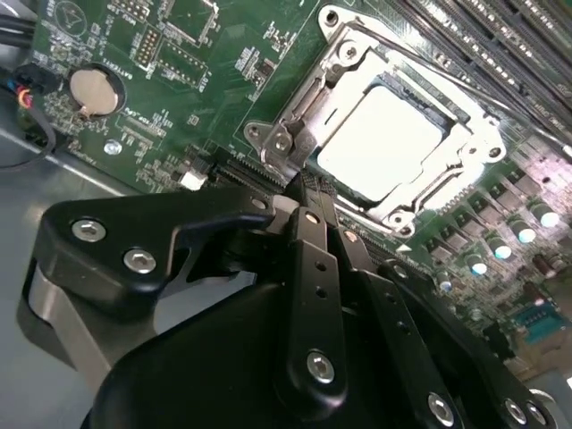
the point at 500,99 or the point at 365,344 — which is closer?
the point at 365,344

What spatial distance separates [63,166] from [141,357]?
14.6cm

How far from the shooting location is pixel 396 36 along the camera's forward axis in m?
0.134

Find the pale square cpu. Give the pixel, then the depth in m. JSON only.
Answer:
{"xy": [380, 144], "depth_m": 0.152}

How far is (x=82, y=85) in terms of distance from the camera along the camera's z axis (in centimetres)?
14.8

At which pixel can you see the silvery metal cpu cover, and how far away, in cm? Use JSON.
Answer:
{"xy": [295, 117], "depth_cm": 15.1}

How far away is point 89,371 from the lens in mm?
64

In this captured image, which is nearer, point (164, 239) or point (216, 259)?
point (164, 239)

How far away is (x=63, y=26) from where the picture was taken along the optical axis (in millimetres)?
141

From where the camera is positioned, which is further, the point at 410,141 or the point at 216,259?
the point at 410,141

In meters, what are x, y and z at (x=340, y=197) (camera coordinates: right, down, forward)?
(0.028, -0.007, 0.173)

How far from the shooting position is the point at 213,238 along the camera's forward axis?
0.103 metres

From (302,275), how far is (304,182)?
6.9cm

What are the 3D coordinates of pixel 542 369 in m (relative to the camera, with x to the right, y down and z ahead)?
(0.149, 0.091, 0.203)

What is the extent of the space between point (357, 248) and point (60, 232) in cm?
8.5

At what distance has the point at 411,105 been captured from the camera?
0.144m

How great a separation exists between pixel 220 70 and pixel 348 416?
133 mm

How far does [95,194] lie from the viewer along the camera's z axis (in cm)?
17.0

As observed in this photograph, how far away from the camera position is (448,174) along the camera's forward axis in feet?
0.533
